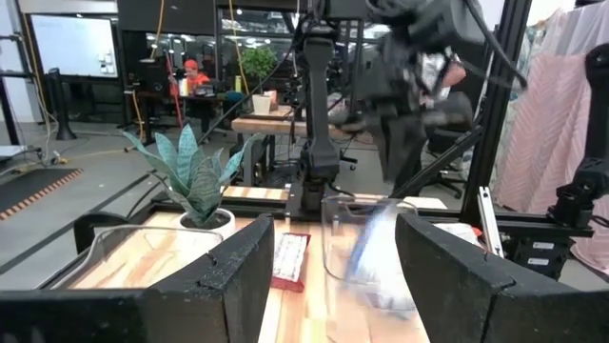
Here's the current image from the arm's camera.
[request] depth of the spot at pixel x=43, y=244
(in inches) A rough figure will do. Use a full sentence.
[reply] In camera coordinates, the spot at pixel x=43, y=244 has a depth of 77 inches.
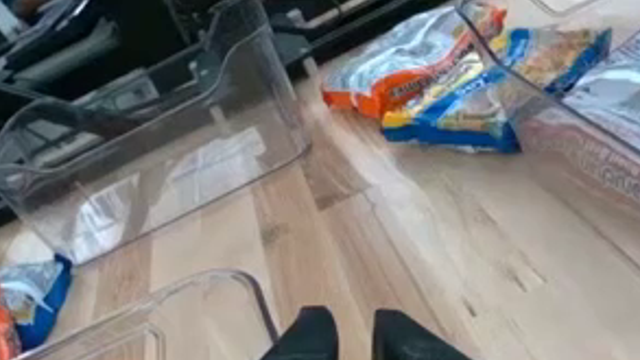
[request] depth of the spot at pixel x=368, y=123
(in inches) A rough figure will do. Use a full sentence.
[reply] In camera coordinates, the spot at pixel x=368, y=123 has a depth of 23 inches.
